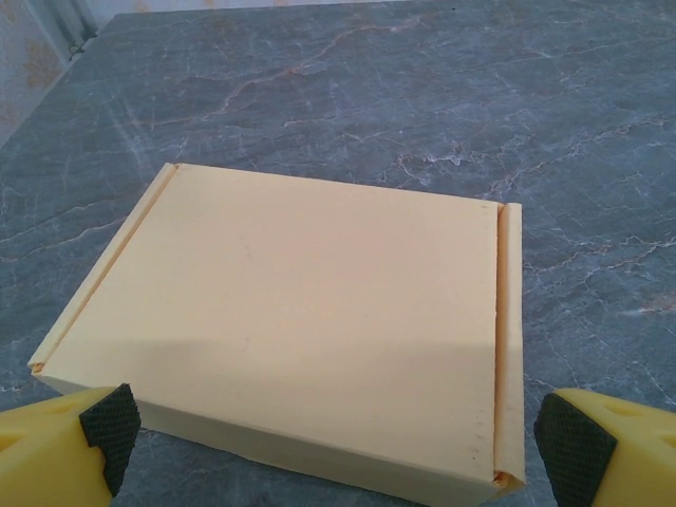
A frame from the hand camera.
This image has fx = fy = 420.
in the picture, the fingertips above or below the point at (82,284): Below.
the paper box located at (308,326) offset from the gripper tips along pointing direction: 41 mm.
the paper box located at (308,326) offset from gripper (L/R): 10 mm to the left.
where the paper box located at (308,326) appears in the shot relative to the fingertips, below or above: Above.
